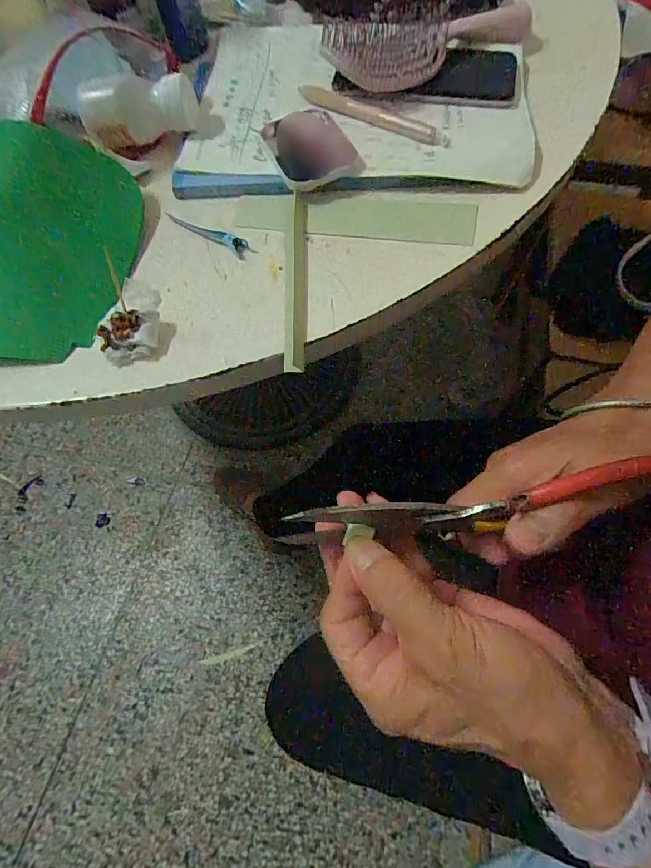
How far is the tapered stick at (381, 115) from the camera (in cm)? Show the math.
Endpoints: (298, 89), (448, 142)
Real size ≈ 13.9 cm
Size in the image = √((448 − 298)² + (142 − 89)²) = 159 px
Focal length ≈ 420 px
Distance = focal length × real size / size in the image = 420 × 13.9 / 159 = 36.7 cm
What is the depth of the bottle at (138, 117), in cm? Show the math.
Endpoints: (81, 120), (197, 98)
Real size ≈ 10.4 cm
Size in the image = √((197 − 81)² + (120 − 98)²) = 118 px
Distance = focal length × real size / size in the image = 420 × 10.4 / 118 = 37.0 cm
